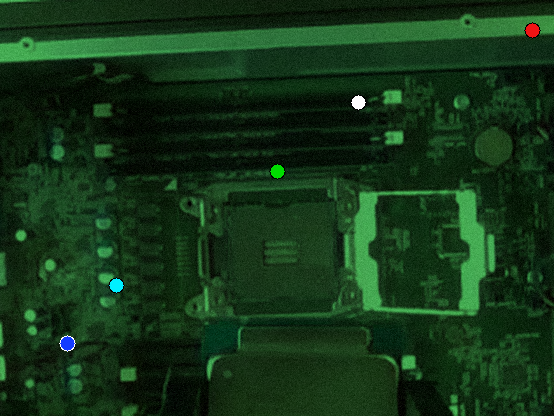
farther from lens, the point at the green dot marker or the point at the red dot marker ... The point at the green dot marker
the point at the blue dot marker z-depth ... 367 mm
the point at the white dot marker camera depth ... 362 mm
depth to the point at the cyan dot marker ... 367 mm
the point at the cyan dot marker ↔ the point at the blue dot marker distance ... 41 mm
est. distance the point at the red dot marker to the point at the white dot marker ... 149 mm
